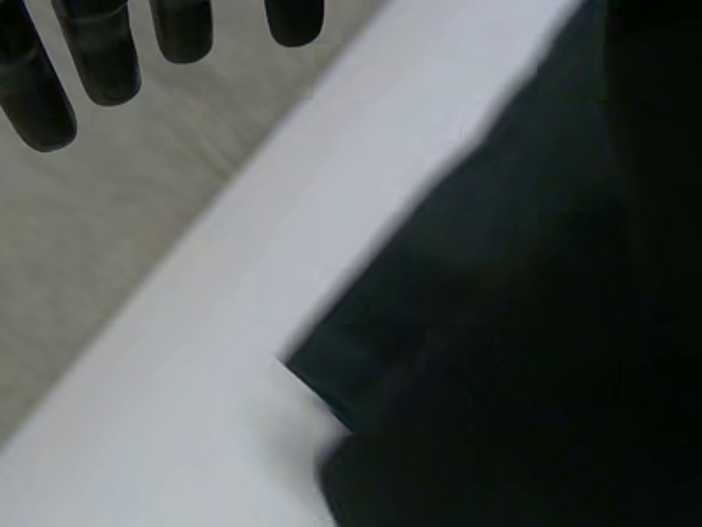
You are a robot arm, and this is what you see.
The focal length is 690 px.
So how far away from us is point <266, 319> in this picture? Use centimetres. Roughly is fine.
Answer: About 45 cm
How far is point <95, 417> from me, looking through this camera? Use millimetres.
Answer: About 499 mm
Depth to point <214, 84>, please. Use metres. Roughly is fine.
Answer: About 0.62 m
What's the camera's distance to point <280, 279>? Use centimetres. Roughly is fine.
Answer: About 47 cm
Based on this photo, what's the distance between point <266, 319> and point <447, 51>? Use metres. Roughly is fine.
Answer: About 0.25 m
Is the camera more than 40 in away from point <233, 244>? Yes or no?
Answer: No
